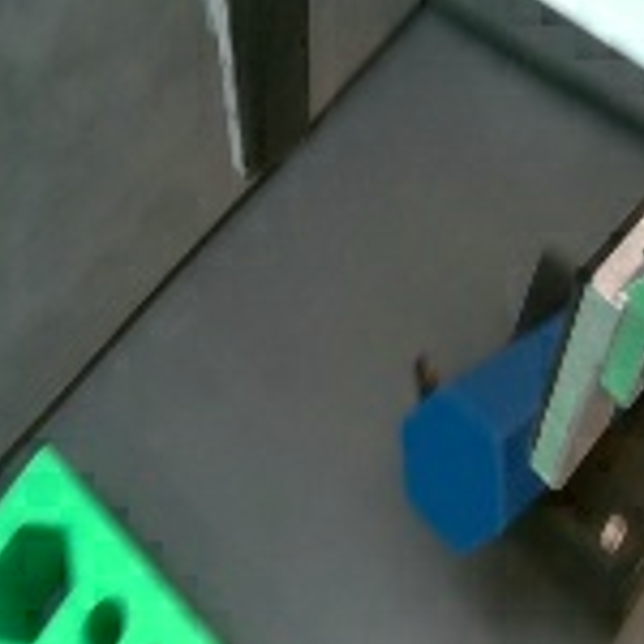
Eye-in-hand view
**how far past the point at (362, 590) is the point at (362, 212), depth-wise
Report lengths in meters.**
around 0.118 m

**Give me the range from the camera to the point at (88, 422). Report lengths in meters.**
around 0.445 m

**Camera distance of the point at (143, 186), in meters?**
around 0.470 m

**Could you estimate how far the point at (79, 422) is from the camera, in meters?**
around 0.447 m

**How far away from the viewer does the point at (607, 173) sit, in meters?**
around 0.436 m

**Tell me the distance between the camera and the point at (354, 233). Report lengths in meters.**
around 0.463 m

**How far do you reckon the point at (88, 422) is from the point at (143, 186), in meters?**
around 0.125 m

